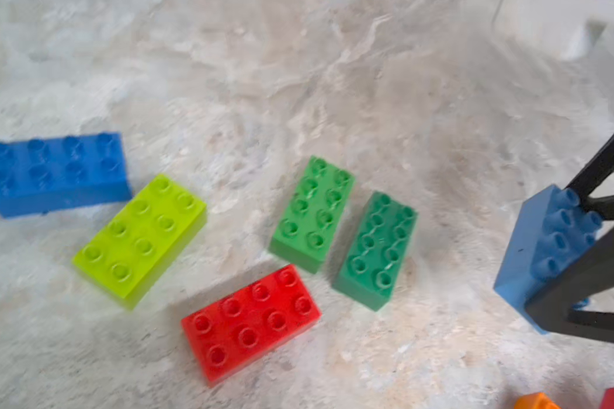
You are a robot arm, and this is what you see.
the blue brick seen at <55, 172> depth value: 20 cm.
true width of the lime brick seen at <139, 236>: 3 cm.
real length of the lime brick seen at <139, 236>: 6 cm.
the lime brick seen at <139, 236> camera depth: 20 cm.
